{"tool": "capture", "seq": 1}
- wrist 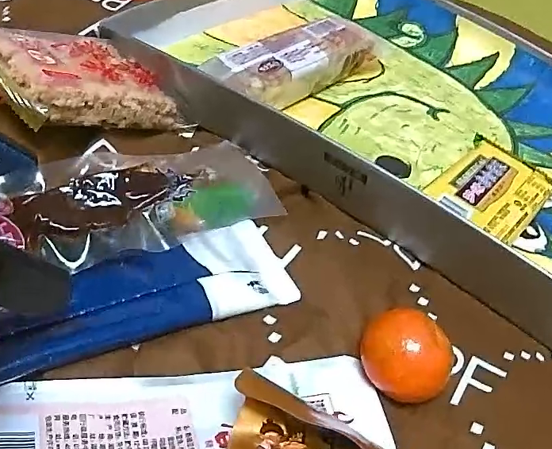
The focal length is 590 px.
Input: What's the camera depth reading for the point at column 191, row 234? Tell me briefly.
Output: That's 23.3 cm.
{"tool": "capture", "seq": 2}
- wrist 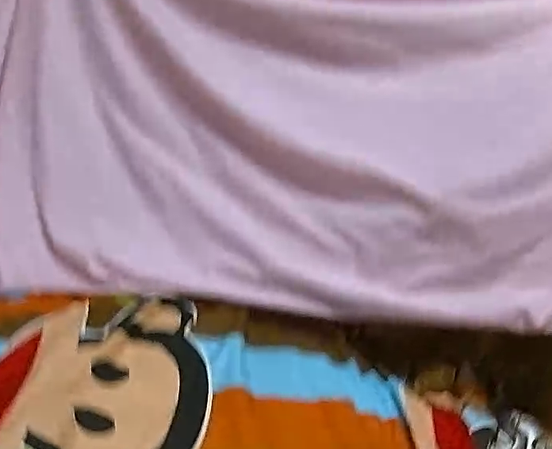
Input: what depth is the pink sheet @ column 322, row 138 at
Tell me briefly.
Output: Depth: 75.4 cm.
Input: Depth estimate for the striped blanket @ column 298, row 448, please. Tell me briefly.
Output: 54.2 cm.
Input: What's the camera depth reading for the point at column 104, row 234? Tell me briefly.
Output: It's about 80.8 cm away.
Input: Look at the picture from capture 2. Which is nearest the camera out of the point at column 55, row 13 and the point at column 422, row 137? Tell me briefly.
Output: The point at column 422, row 137 sits closer.
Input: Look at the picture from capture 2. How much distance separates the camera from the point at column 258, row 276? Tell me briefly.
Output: It's about 73.7 cm away.
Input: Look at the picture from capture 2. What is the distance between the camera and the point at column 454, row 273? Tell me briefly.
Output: About 68.1 cm.
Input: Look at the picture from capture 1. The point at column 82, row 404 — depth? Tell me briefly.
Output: Maybe 17.4 cm.
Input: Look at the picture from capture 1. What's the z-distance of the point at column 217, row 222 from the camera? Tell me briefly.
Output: The point at column 217, row 222 sits about 24.2 cm away.
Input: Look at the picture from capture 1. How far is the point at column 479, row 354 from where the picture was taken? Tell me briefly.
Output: The depth is 21.8 cm.
